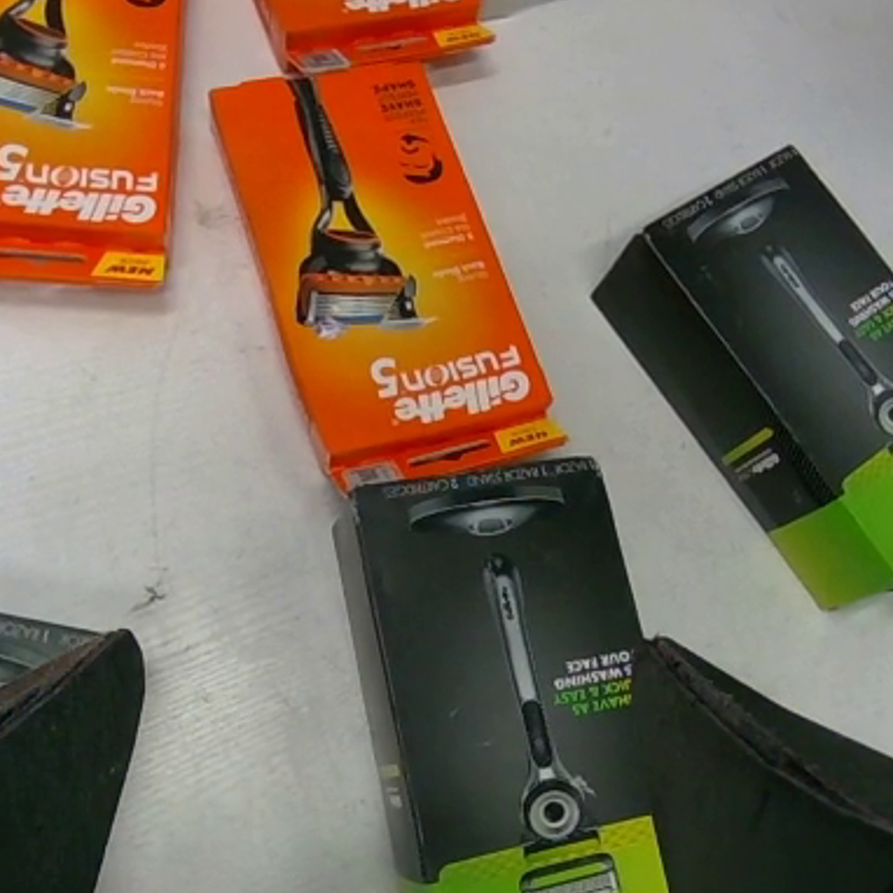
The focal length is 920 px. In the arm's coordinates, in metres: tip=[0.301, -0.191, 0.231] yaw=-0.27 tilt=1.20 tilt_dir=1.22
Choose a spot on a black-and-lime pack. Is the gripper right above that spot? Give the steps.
Black-and-lime pack: pixel (485, 580)
Spot straight below the gripper: (299, 754)
Error right in the picture ≈ 0.059 m
Error up in the picture ≈ 0.057 m
Picture right, in the arm's axes = (cos(yaw), sin(yaw)) = (cos(-0.27), sin(-0.27)) = (0.964, -0.267)
Picture up, in the arm's axes = (-sin(yaw), cos(yaw)) = (0.267, 0.964)
Move = error right · picture right + error up · picture up = 0.059 · (0.964, -0.267) + 0.057 · (0.267, 0.964) = (0.072, 0.039) m
Goal = tip + move = (0.301, -0.191) + (0.072, 0.039) = (0.373, -0.152) m
Distance to move = √(0.072² + 0.039²) = 0.082 m
Lined up (within 0.02 m)? 0.082 ≥ 0.02, so no
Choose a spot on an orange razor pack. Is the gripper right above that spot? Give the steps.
Orange razor pack: pixel (328, 22)
Spot straight below the gripper: (299, 754)
Error right in the picture ≈ -0.006 m (measured in the arm's xy plane; from this camera angle, the point appears right of the landing spot)
Error up in the picture ≈ 0.319 m
Picture right, in the arm's axes = (cos(yaw), sin(yaw)) = (cos(-0.27), sin(-0.27)) = (0.964, -0.267)
Picture up, in the arm's axes = (-sin(yaw), cos(yaw)) = (0.267, 0.964)
Move = error right · picture right + error up · picture up = -0.006 · (0.964, -0.267) + 0.319 · (0.267, 0.964) = (0.079, 0.309) m
Goal = tip + move = (0.301, -0.191) + (0.079, 0.309) = (0.380, 0.118) m
Distance to move = √(0.079² + 0.309²) = 0.319 m
Lined up (within 0.02 m)? 0.319 ≥ 0.02, so no
